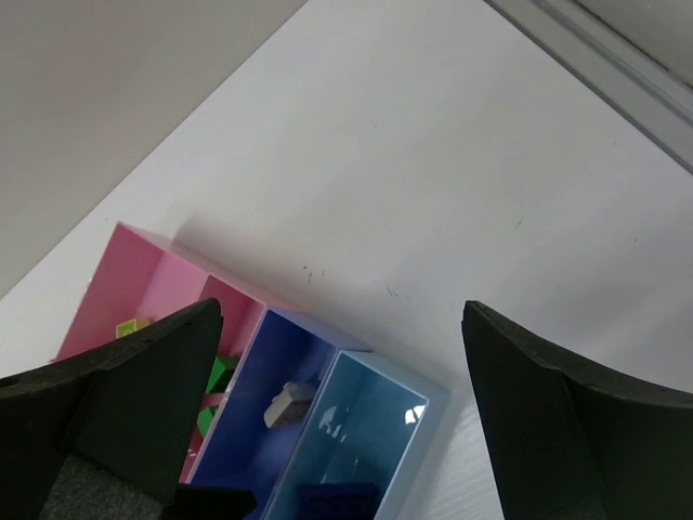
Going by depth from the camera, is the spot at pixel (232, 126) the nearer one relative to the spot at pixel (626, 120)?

No

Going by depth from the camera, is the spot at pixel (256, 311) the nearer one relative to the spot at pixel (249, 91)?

Yes

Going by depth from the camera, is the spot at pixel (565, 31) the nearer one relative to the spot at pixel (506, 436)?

No

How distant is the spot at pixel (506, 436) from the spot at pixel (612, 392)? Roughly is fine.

approx 4 cm

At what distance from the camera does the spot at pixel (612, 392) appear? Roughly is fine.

It's roughly 7 cm from the lens.

